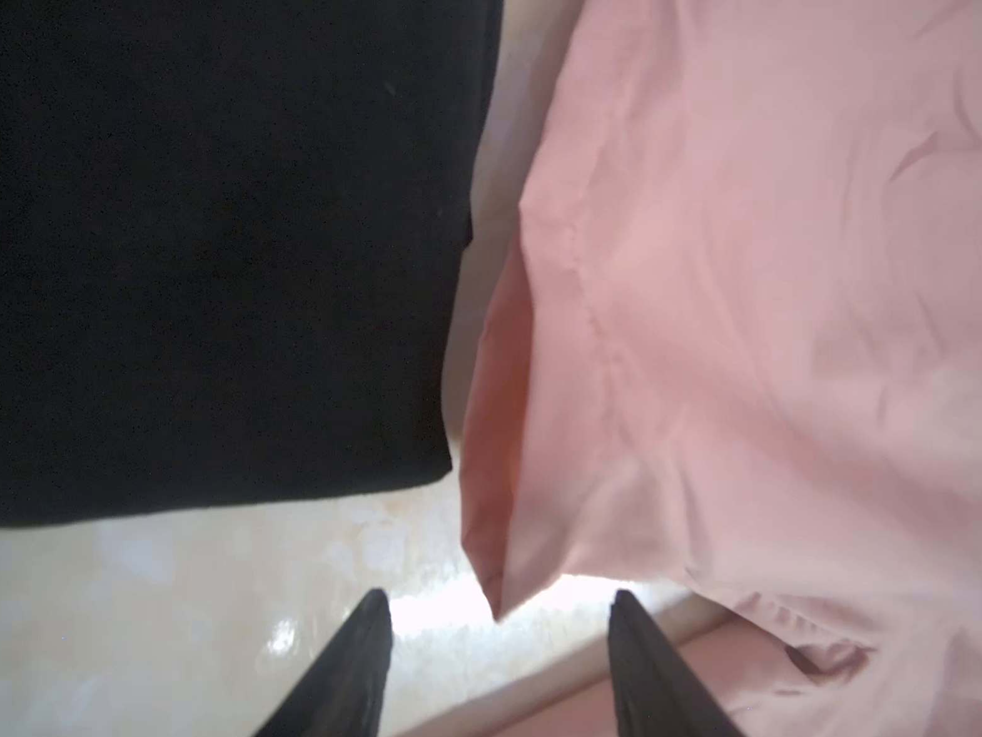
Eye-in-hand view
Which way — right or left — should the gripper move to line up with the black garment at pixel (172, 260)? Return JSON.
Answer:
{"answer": "left"}
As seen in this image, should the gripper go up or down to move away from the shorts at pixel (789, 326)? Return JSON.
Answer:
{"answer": "down"}
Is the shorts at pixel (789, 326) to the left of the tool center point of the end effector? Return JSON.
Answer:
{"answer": false}
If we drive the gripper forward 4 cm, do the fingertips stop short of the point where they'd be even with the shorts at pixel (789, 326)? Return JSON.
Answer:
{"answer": true}
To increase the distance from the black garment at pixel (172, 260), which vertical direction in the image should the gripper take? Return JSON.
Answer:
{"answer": "down"}
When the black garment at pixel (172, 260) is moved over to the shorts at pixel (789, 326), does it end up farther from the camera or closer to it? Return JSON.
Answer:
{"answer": "farther"}
